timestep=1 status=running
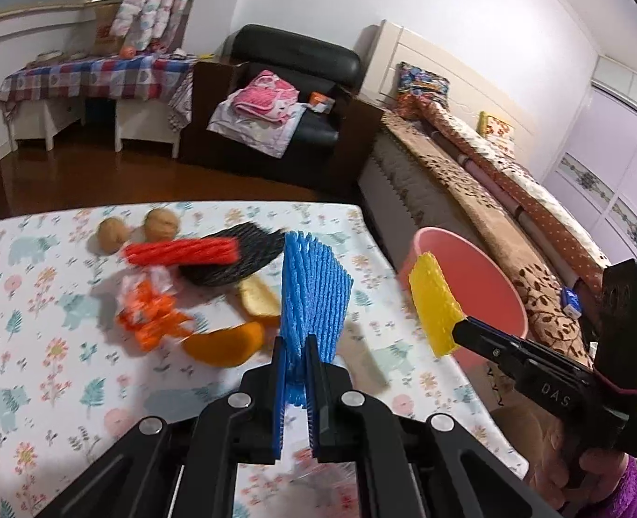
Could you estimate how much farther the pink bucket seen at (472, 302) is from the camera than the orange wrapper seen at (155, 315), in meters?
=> about 0.287 m
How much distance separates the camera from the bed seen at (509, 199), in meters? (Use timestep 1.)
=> about 0.850 m
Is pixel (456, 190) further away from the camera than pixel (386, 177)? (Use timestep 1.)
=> no
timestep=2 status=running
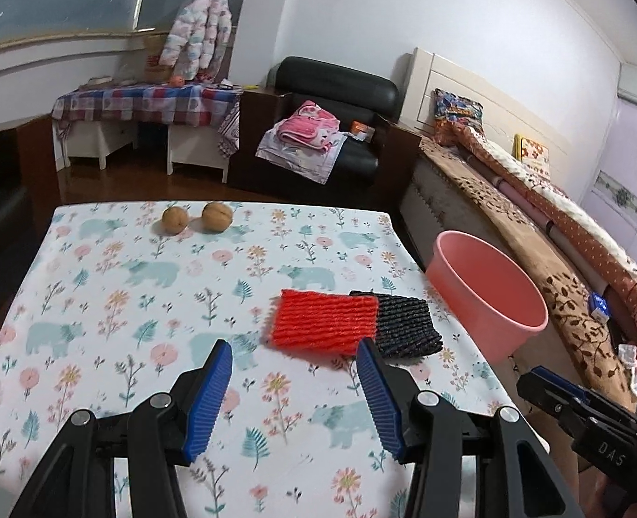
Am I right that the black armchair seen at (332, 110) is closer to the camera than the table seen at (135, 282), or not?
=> no
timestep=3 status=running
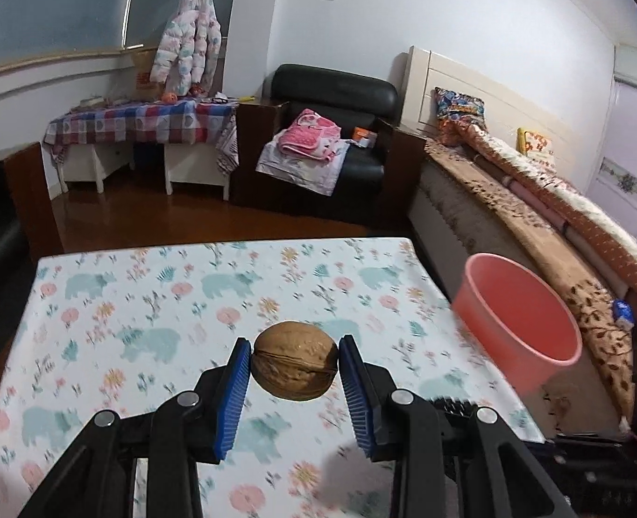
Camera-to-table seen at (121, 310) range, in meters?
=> about 0.234 m
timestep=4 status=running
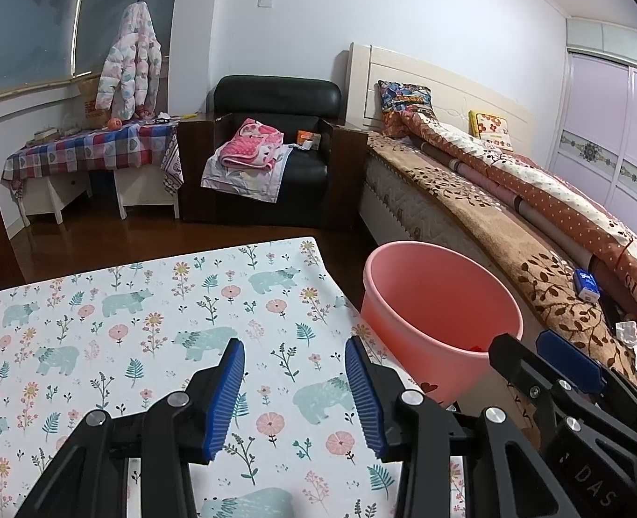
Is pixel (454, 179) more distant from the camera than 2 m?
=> no
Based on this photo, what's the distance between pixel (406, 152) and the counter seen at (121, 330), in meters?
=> about 1.297 m
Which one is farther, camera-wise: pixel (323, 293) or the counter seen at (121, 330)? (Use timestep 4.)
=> pixel (323, 293)
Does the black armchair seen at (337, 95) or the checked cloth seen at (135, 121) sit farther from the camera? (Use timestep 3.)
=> the black armchair
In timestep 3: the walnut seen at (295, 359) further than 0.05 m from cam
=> yes
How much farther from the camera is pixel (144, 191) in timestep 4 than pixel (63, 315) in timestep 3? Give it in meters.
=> 1.128 m
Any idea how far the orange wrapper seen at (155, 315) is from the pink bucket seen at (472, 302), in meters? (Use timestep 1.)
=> about 0.485 m
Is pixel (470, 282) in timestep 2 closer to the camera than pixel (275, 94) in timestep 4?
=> yes
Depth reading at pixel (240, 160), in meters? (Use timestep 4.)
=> about 1.205 m
